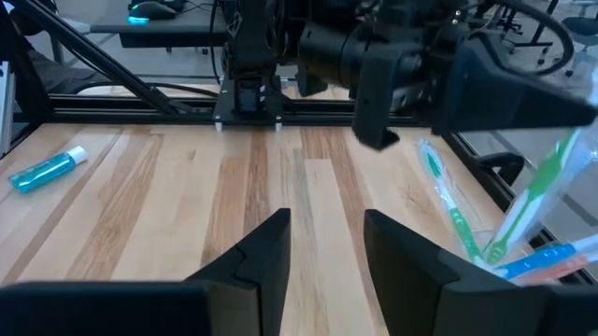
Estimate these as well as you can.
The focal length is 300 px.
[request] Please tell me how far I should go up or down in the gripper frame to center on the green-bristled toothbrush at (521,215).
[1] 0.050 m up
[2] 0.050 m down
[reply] 2
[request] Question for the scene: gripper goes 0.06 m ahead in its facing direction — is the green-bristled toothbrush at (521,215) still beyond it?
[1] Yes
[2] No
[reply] 1
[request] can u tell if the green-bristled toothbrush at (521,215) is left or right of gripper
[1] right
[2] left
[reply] 1
